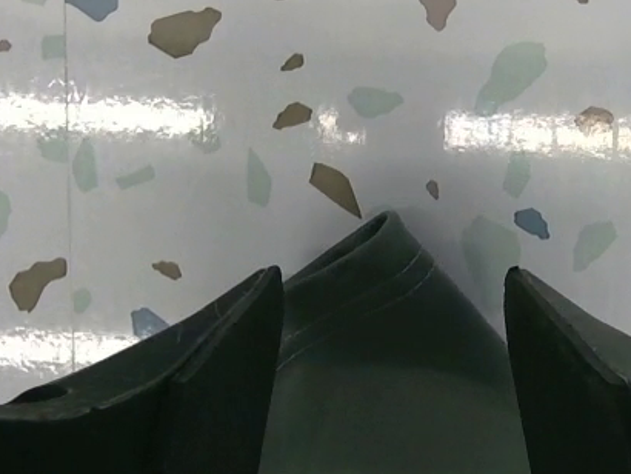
Quick sanity check: the point at (270, 106) more than 400 mm out from the camera? (Y/N) Answer: N
How far is the point at (196, 217) from where the picture was taken, in millimeters? Answer: 170 mm
the depth at the point at (31, 222), in millimeters? Answer: 175 mm
depth from camera for the point at (48, 236)
(Unit: millimeters) Answer: 175 mm
